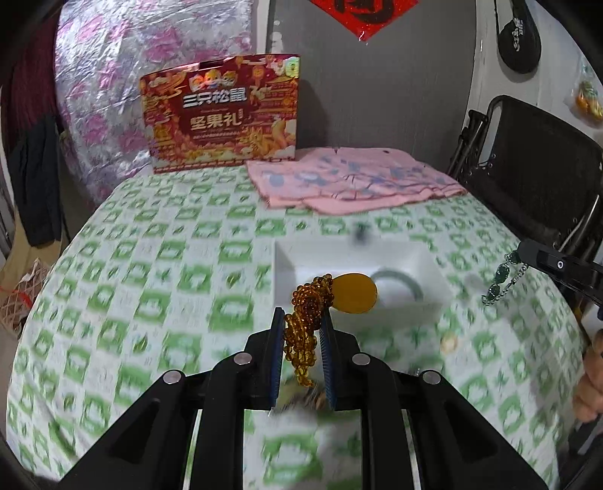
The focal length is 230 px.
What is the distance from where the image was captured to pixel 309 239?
25.5 centimetres

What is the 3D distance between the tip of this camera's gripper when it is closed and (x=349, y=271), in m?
0.164

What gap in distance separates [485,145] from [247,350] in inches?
39.32

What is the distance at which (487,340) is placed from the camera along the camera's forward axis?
202 millimetres

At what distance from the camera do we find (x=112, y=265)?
25.4cm

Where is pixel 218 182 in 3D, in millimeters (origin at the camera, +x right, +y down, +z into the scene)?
(-177, -156, 449)

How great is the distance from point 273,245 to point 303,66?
2.141 ft

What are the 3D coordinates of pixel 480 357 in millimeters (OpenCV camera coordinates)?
(202, 114, 187)

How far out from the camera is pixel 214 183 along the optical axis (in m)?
0.448

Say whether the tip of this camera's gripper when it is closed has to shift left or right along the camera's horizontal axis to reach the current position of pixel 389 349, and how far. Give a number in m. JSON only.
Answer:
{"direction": "right", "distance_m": 0.086}

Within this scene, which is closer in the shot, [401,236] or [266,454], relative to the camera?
[266,454]

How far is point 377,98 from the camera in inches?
24.62

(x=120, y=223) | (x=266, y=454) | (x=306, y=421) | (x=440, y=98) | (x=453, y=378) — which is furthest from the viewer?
(x=440, y=98)

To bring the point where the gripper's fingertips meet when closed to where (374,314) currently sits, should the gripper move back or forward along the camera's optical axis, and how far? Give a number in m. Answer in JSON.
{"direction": "forward", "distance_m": 0.067}

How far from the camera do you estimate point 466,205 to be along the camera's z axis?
0.471 metres

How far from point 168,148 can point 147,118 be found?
109mm

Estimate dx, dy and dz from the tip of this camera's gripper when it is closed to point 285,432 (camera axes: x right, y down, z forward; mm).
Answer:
(-13, 102, 13)

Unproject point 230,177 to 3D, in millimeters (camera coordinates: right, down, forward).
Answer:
(-156, -173, 469)

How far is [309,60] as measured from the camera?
0.529 m

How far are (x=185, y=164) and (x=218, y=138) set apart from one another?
11.5cm

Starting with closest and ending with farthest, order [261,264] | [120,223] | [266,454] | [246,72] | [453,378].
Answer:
[266,454] → [453,378] → [261,264] → [120,223] → [246,72]

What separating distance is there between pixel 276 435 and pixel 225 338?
0.102 m

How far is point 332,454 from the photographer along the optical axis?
0.129m

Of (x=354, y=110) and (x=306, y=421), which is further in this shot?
(x=354, y=110)

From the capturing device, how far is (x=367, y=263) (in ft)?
0.930

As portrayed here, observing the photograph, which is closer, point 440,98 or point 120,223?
point 120,223
